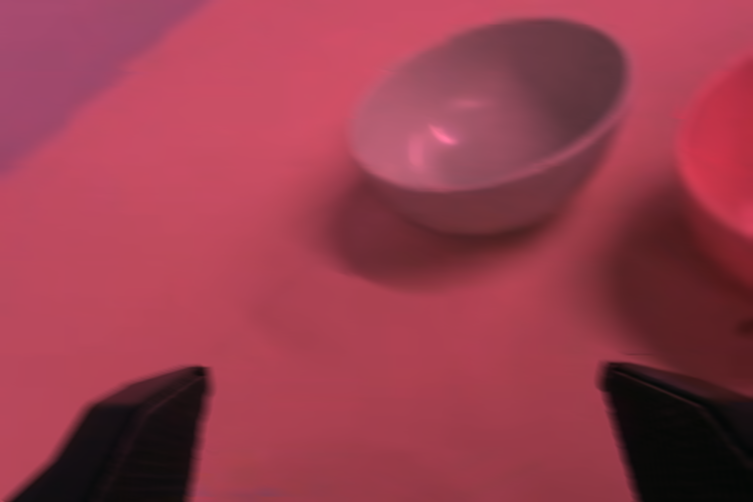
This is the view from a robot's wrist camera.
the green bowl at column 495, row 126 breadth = 0.124 meters
